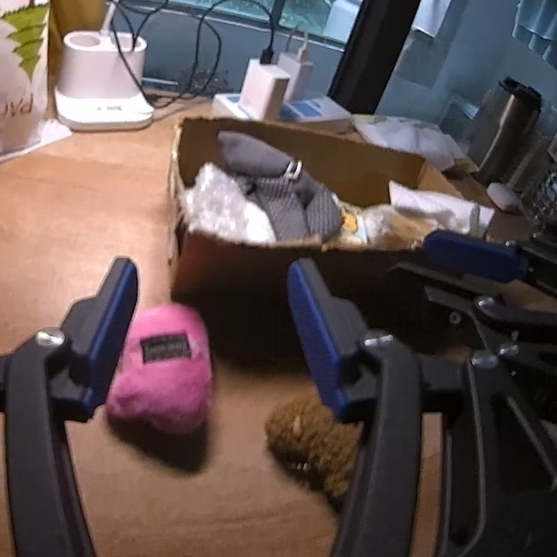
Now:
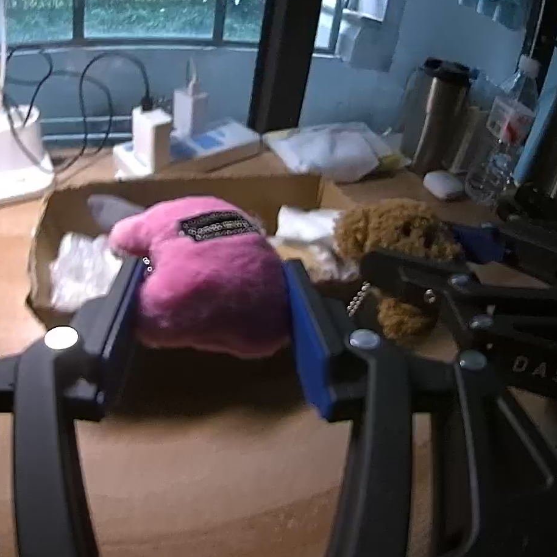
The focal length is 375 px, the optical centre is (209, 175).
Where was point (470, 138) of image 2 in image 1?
[529, 159]
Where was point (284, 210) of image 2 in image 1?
[393, 184]
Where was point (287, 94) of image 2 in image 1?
[372, 83]
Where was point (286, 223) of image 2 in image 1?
[401, 194]
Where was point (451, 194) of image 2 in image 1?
[509, 206]
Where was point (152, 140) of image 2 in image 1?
[268, 92]
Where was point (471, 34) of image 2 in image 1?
[519, 68]
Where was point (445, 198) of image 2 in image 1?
[504, 209]
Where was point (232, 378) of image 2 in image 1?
hidden
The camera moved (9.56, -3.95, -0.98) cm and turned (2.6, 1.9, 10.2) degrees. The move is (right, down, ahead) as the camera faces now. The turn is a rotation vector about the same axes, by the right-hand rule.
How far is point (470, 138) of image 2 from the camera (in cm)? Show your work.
Same point in image 1: (529, 159)
Lens distortion: too large to triangulate
Depth by eye ≈ 47.6 cm
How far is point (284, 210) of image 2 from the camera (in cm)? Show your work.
Same point in image 1: (393, 184)
Lens distortion: too large to triangulate
Depth by eye ≈ 33.8 cm
